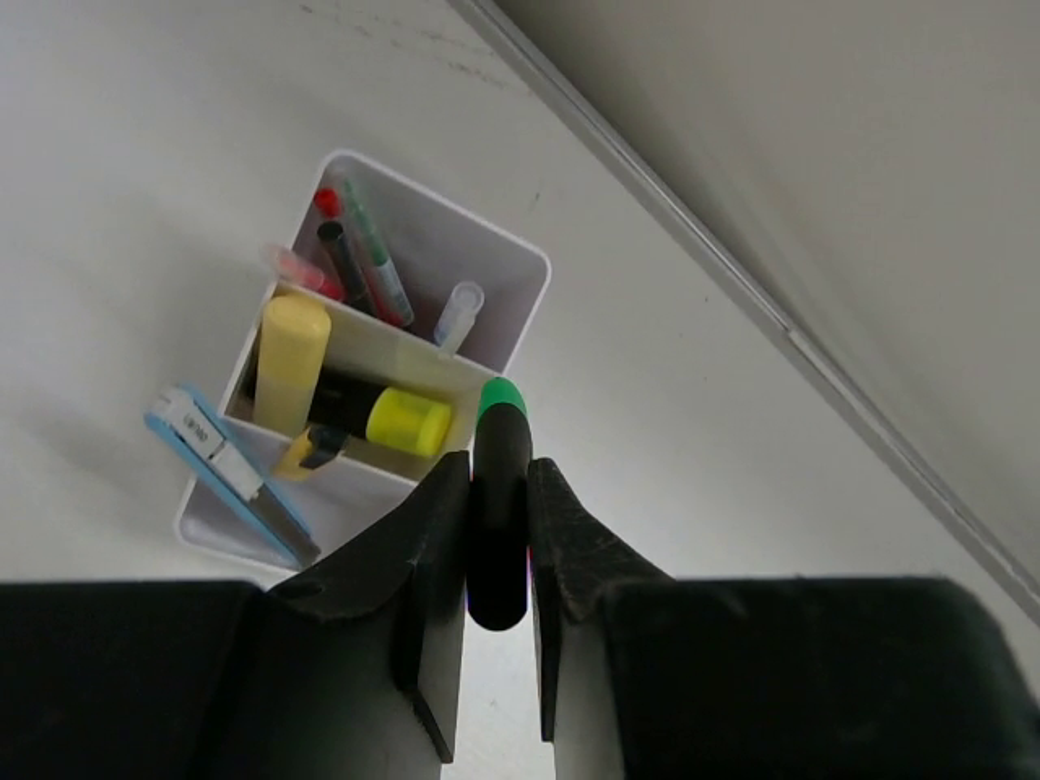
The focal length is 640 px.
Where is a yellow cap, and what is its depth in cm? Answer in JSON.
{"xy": [407, 421], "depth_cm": 27.5}
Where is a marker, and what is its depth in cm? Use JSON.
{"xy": [496, 524], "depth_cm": 12.0}
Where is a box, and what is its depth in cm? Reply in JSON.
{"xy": [442, 244], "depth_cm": 25.1}
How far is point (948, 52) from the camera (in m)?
0.330
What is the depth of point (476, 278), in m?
0.262
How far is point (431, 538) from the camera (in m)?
0.094
